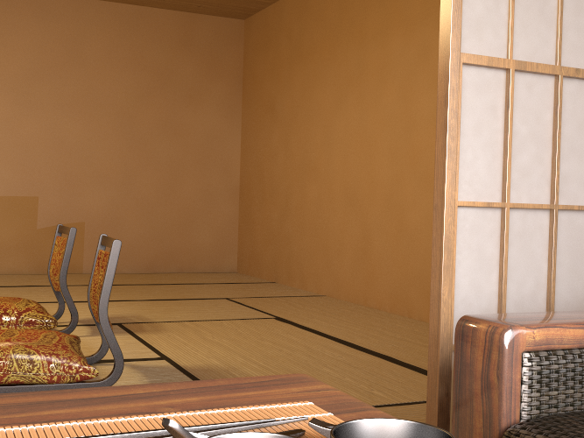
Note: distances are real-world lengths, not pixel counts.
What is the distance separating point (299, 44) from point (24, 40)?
2.43 m

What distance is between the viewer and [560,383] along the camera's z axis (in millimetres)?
1151

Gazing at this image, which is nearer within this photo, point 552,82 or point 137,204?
point 552,82

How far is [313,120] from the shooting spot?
20.4 ft

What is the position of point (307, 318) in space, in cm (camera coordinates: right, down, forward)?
(10, 61, 474)

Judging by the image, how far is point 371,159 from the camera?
5370mm

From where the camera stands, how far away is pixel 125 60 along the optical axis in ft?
23.6

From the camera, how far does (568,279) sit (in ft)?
10.3

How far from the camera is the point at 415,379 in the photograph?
3.14 m

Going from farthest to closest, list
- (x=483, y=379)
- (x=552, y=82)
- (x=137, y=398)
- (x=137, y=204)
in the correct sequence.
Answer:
(x=137, y=204), (x=552, y=82), (x=483, y=379), (x=137, y=398)

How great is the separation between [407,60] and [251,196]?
9.12 feet

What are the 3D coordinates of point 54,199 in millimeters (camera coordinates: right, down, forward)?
(-2132, -177, 6968)

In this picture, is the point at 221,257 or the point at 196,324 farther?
the point at 221,257

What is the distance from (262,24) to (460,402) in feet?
21.1

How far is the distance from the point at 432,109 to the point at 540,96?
5.23ft

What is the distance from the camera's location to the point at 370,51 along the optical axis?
5410mm

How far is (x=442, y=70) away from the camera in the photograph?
157 centimetres

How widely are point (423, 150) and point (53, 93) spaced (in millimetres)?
3703

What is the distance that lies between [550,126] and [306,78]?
3.68m

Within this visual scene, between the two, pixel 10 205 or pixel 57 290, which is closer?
pixel 57 290

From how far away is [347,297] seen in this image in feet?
18.5

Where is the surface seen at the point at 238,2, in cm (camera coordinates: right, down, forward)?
(-48, -195, 700)

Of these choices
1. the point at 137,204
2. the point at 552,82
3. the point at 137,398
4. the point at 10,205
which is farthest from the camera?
the point at 137,204
